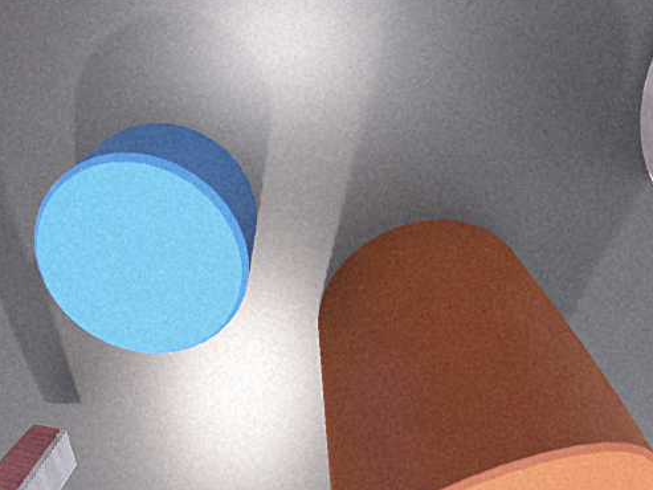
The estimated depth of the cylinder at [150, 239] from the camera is 0.07 metres.
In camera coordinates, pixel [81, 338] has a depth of 0.10 metres.
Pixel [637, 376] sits 0.12 metres from the camera.
